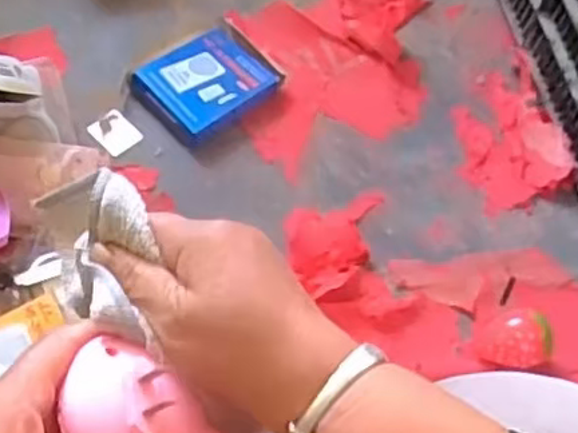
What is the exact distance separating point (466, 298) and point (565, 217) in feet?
0.555

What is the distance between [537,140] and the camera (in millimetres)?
1048

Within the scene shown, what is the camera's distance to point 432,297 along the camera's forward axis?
92.8 centimetres

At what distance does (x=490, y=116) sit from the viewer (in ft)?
3.481

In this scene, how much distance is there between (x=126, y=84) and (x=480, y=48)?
1.482 ft

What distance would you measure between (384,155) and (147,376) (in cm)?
73.4

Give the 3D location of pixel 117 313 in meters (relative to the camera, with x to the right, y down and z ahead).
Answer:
(-0.069, 0.039, 0.324)

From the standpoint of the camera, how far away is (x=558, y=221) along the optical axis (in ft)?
3.312

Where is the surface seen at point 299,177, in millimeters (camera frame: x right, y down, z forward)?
(8, -45, 978)

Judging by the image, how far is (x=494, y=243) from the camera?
99.3 cm

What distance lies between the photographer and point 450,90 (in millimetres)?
1074

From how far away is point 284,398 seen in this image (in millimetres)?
312

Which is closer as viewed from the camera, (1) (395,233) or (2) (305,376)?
(2) (305,376)

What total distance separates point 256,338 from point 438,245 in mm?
667

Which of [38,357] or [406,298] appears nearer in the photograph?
[38,357]

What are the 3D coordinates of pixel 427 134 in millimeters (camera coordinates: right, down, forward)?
(159, -97, 1039)

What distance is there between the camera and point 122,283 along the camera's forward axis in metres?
0.335

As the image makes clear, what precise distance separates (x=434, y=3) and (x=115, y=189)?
88.1 cm

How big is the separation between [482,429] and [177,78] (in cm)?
74.5

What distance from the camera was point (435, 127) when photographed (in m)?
1.046
